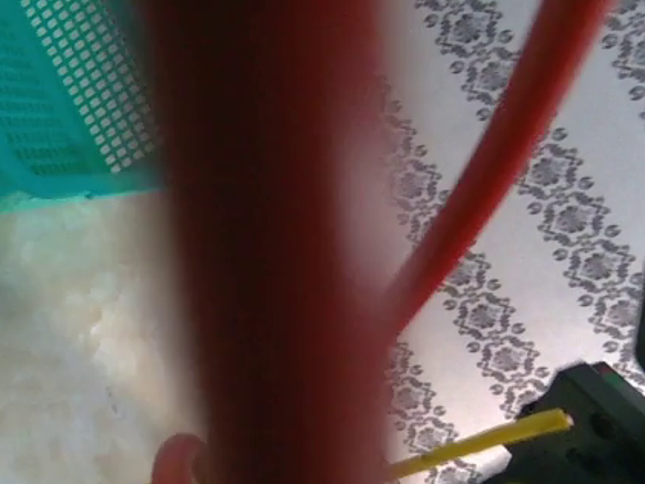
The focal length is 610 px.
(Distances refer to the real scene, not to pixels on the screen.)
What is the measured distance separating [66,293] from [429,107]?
0.46m

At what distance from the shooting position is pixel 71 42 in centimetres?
55.0

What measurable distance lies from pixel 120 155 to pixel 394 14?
359 mm

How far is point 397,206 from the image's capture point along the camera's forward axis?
0.75 m

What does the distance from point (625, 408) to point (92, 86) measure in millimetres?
525

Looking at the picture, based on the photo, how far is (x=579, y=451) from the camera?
146 millimetres

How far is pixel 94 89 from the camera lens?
21.66 inches

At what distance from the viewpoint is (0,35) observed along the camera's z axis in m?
0.52

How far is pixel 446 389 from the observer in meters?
0.77

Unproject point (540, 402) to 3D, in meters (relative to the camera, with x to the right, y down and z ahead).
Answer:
(0.057, 0.042, 0.163)

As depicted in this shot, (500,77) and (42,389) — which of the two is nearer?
(42,389)

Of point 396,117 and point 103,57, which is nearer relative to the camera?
point 103,57

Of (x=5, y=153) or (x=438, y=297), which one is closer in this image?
(x=5, y=153)

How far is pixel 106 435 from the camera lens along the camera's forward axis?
41.4 cm

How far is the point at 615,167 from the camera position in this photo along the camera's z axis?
0.68m

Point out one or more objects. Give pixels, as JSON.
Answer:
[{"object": "blurred red cable", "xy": [278, 297]}]

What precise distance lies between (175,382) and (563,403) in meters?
0.41

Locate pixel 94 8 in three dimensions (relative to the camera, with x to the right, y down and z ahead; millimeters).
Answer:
(-209, -214, 546)
